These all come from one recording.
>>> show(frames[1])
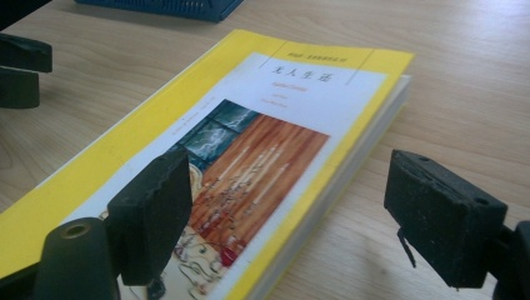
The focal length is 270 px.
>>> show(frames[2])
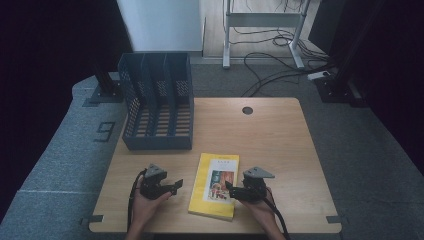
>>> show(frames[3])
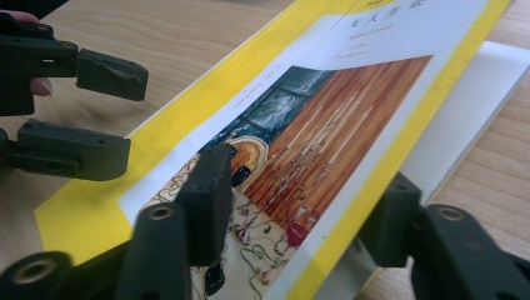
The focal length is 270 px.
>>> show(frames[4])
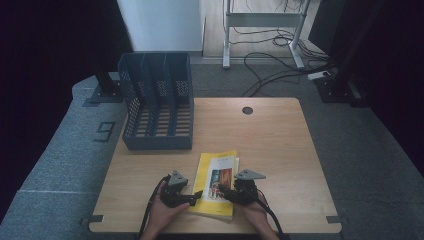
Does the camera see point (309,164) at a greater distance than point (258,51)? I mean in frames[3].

No.

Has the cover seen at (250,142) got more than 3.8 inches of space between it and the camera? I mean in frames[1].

Yes.

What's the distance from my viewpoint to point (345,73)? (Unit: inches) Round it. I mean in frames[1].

About 6 inches.

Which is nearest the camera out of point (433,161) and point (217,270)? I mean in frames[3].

Point (217,270).

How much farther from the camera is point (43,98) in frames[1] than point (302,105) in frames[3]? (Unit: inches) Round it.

5 inches.

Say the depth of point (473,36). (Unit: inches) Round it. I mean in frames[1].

About 8 inches.

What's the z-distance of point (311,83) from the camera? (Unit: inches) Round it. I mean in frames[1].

About 6 inches.

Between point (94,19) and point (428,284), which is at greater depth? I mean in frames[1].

Point (94,19).

